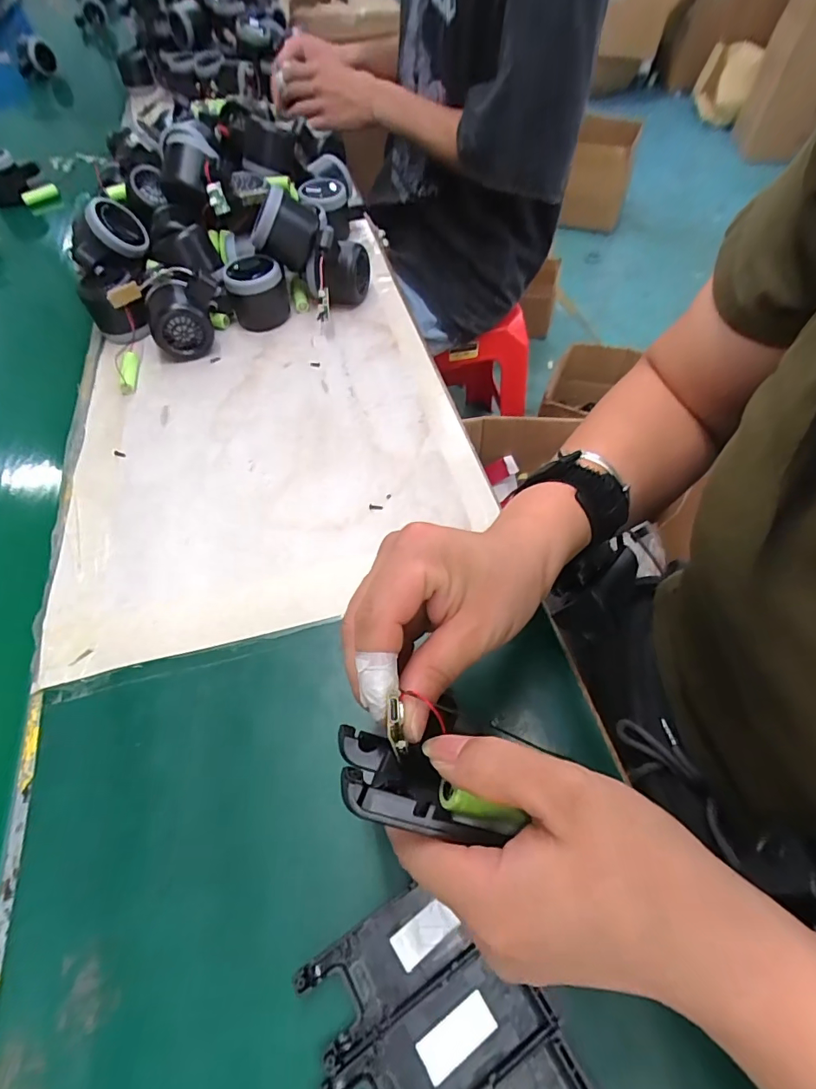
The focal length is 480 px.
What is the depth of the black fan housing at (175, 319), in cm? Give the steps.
Edges: (179, 277), (179, 362)
Real size ≈ 8.6 cm
Apparent size = 362 - 277 = 85 px
Distance = focal length · real size / apparent size = 480 · 8.6 / 85 = 48.6 cm
